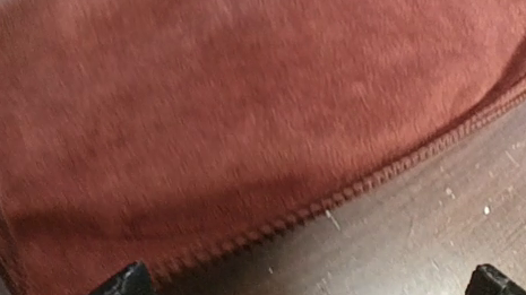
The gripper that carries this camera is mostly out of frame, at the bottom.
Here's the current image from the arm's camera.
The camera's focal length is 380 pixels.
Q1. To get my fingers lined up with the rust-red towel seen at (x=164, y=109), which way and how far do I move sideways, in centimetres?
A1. 5.6 left

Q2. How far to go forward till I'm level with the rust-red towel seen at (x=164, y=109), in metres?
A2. 0.060

